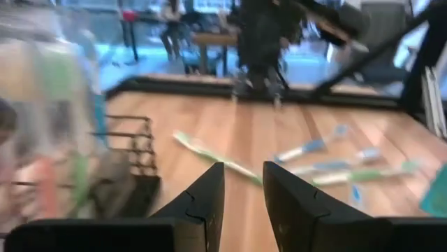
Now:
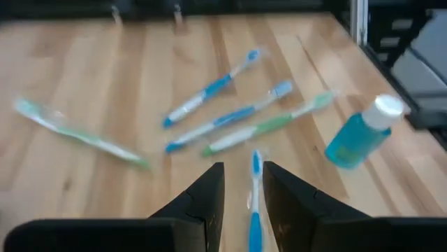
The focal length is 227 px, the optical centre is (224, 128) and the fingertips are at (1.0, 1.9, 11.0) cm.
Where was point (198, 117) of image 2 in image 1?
[299, 162]
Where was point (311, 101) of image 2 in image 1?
[397, 166]
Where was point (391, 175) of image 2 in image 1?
out of view
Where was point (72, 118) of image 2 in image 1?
[209, 147]
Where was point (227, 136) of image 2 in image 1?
[326, 177]
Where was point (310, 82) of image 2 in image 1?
[393, 153]
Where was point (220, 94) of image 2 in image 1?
[315, 151]
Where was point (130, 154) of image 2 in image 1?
[250, 173]
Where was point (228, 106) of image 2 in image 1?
[323, 159]
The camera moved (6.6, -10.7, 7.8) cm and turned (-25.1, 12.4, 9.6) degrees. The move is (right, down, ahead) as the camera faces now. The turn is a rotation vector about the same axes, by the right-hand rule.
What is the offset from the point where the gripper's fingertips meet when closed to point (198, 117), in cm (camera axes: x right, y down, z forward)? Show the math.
Match in image 1: (299, 162)
Lens distortion: small
With the camera's turn undone = (299, 162) rotated by (25.1, -12.4, -9.6) degrees = (245, 52)
Shift in y = 52 - 117 = -65 px
Pixels from centre = 52 - 128 = -76 px
Depth = (focal length * move down - pixels from centre * move ahead) / shift = (227 * (-10.7) - (-76) * 7.8) / (-65) = (-2428.9 - (-592.8)) / (-65) = -1836.1 / (-65) = 28.2 cm
Right of the camera ~ -3.4 cm
Down from the camera ~ -1.3 cm
From the fingertips = (right, down, depth) - fingertips = (-3.4, -1.3, 28.2) - (1.0, 1.9, 11.0) = (-4.4, -3.2, 17.2) cm
Between the fingers? no
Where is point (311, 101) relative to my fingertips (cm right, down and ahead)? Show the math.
Match in image 1: (397, 166)
Lens distortion: small
With the camera's turn undone = (397, 166) rotated by (25.1, -12.4, -9.6) degrees = (331, 43)
Shift in y = 43 - 101 = -58 px
Pixels from centre = 43 - 128 = -85 px
Depth = (focal length * move down - pixels from centre * move ahead) / shift = (227 * (-10.7) - (-85) * 7.8) / (-58) = (-2428.9 - (-663)) / (-58) = -1765.9 / (-58) = 30.4 cm
Right of the camera = (x - centre x) * depth / focal length = (311 - 224) * 30.4 / 227 = 11.7 cm
Down from the camera = (y - centre y) * depth / focal length = (101 - 128) * 30.4 / 227 = -3.6 cm
From the fingertips = (right, down, depth) - fingertips = (11.7, -3.6, 30.4) - (1.0, 1.9, 11.0) = (10.7, -5.5, 19.4) cm
Between the fingers? no
